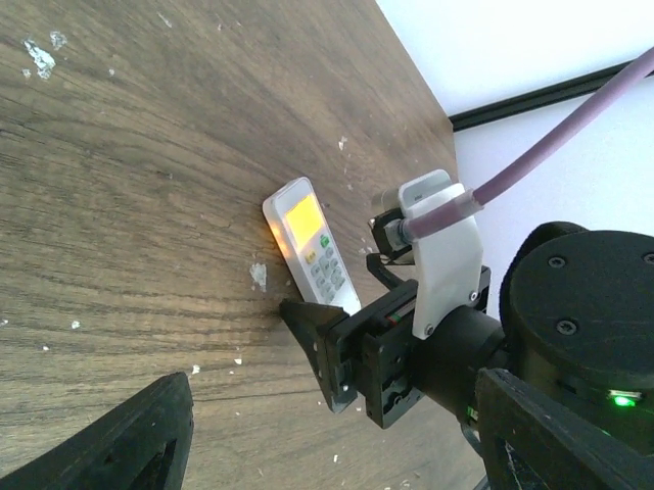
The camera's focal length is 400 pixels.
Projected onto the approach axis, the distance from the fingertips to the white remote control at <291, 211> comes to 20.3 cm.
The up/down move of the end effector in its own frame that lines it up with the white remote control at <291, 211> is 2.6 cm down.
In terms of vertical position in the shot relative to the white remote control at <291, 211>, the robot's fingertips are further down.
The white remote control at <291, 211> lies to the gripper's left.
